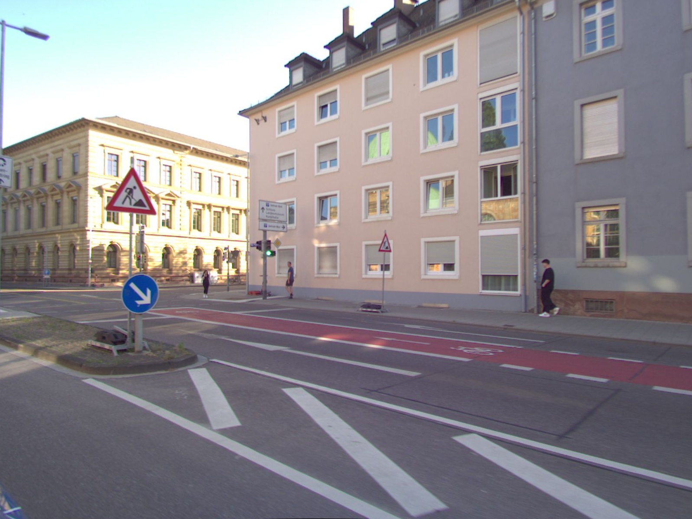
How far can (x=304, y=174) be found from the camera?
23562 millimetres

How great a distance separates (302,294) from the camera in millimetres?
23488

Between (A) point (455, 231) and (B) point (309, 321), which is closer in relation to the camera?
(B) point (309, 321)

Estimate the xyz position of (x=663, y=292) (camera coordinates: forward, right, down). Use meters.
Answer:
(13.51, 9.46, 0.95)

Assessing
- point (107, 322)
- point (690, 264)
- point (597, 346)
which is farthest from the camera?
point (690, 264)

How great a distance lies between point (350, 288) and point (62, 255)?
38098mm

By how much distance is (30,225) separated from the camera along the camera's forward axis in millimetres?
49362

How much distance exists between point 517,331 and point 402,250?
8199mm

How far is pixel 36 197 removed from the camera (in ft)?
154

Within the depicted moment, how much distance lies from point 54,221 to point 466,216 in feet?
152

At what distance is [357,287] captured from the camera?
69.1ft

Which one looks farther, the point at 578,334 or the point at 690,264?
the point at 690,264

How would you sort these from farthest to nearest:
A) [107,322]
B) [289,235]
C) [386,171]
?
[289,235], [386,171], [107,322]

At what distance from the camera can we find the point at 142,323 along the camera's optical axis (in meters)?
11.6

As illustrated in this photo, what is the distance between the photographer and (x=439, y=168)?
18405mm

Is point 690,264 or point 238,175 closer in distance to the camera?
point 690,264

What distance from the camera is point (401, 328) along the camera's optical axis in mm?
11600

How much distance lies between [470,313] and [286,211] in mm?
11633

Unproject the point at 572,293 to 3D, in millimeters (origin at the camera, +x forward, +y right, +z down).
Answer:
(15074, 7635, 1124)

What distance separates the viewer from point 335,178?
868 inches

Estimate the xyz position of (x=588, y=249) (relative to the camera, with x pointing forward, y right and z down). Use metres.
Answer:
(15.09, 8.15, -0.32)

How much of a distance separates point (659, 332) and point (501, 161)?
26.0ft

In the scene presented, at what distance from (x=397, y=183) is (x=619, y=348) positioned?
40.1 ft
